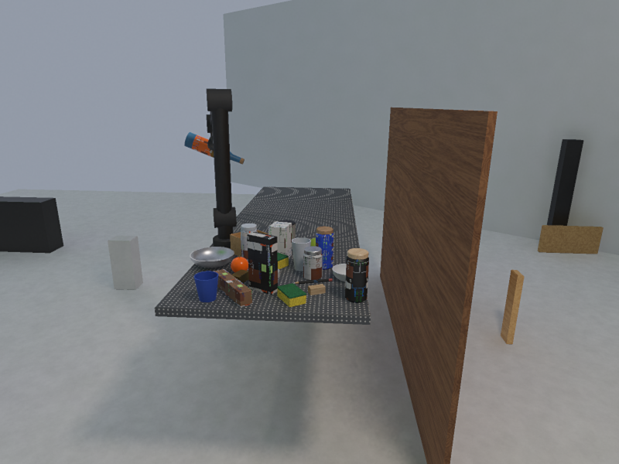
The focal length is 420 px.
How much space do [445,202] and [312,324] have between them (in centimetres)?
133.7

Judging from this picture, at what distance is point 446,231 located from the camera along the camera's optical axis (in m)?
1.332

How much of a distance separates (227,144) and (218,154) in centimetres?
5.2

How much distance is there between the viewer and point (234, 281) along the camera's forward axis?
1273 mm

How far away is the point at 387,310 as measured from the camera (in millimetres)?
2622

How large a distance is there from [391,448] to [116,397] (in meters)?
1.181

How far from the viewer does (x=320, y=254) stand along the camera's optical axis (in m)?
1.386

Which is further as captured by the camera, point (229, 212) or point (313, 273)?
point (229, 212)

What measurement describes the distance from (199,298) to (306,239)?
1.442ft

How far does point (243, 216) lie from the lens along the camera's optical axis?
218.3 centimetres

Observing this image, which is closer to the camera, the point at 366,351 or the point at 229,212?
the point at 229,212

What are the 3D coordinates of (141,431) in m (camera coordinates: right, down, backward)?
(-0.655, 0.782, -1.635)

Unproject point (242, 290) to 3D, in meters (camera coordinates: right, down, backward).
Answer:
(-0.194, 0.170, -1.215)

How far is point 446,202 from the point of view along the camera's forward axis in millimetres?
1342

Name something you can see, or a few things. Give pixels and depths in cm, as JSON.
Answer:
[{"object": "jar", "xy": [326, 245], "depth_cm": 146.1}, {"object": "box", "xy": [262, 262], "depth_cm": 127.6}]

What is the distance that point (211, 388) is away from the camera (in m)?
1.887

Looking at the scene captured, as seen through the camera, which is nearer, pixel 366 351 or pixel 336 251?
pixel 336 251

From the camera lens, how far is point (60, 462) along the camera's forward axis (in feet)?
4.901
